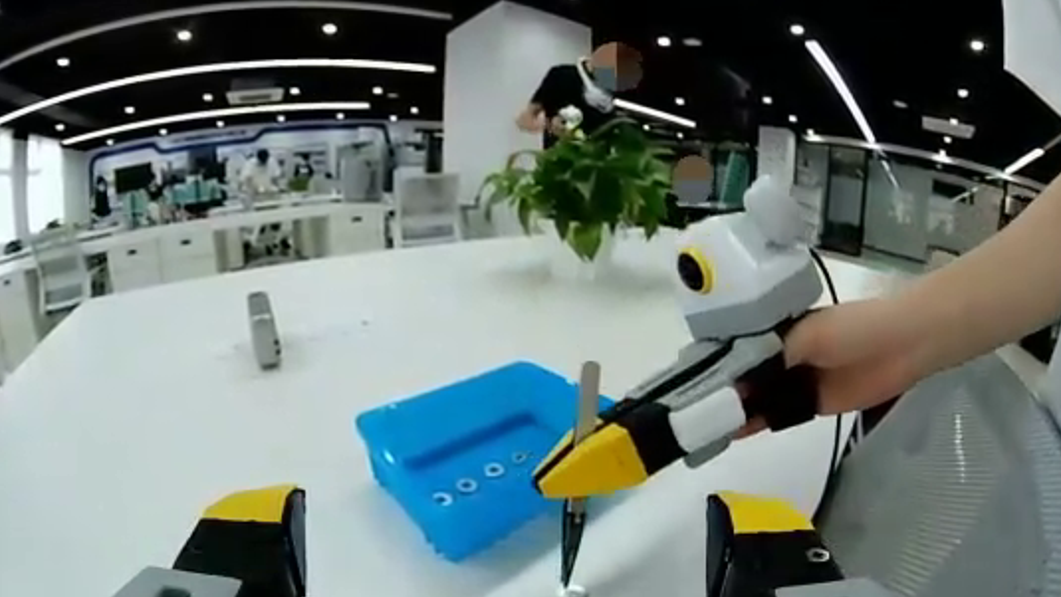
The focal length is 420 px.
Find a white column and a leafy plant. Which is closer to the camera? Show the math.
White column: at (502, 52), depth ≈ 286.4 cm
Leafy plant: at (603, 181), depth ≈ 72.6 cm
Compare the depths: 72.6 < 286.4
Answer: leafy plant
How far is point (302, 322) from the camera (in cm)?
60.1
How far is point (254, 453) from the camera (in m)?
0.292
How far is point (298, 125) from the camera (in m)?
4.518
